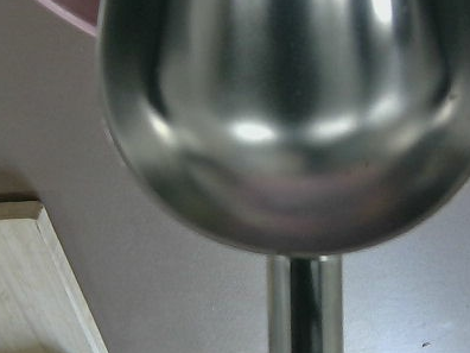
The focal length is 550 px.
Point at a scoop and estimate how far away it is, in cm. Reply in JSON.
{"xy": [304, 49], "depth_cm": 9.3}
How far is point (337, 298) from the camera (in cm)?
11.2
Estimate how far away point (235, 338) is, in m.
0.45
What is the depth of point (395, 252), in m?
0.39
